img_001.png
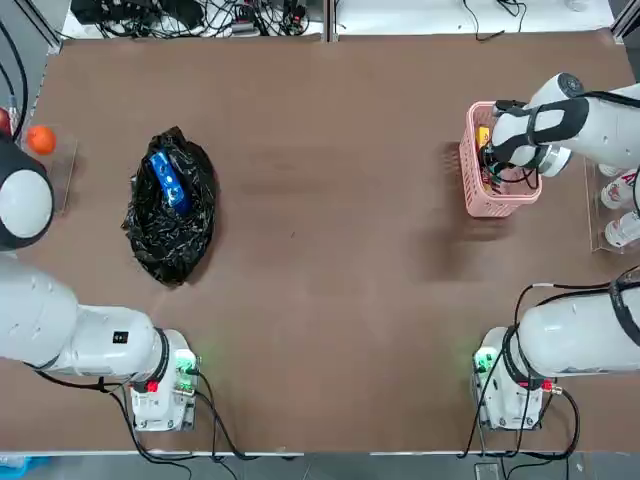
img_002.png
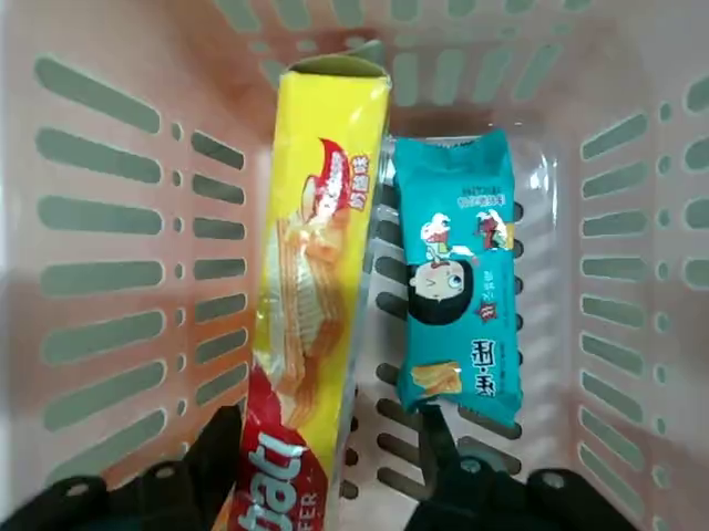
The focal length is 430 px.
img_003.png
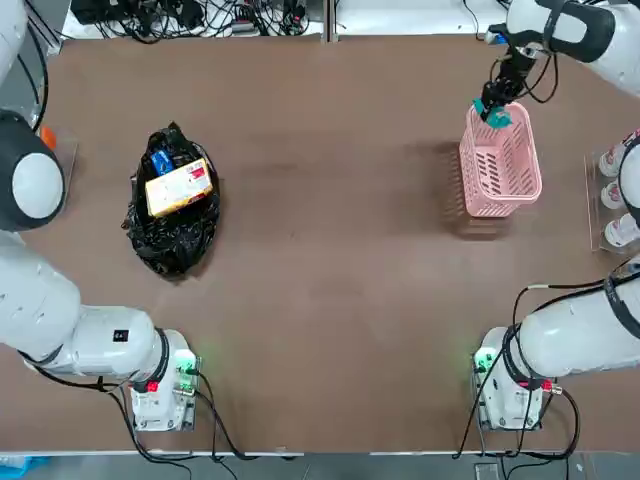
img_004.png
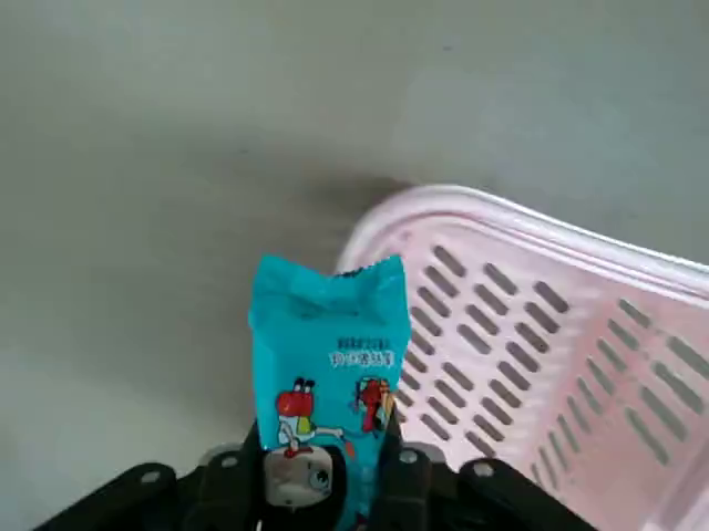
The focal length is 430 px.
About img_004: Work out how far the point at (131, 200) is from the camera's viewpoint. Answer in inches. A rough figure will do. 15 inches
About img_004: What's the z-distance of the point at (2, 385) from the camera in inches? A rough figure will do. 19 inches
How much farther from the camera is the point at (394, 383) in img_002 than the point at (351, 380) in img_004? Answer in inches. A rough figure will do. 4 inches
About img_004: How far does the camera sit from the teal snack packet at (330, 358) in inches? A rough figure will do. 5 inches
